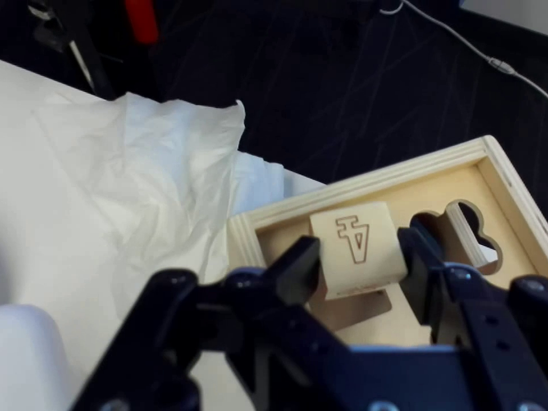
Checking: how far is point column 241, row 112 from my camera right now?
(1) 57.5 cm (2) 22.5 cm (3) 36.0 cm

3

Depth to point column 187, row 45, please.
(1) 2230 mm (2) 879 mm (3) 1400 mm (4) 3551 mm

3

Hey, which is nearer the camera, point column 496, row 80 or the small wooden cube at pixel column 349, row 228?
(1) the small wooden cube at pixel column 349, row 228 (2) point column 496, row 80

1

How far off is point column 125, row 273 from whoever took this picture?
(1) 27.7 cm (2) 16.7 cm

1

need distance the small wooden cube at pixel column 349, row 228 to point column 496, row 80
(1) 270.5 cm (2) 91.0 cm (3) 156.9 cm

3

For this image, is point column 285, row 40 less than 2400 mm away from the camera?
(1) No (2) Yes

2

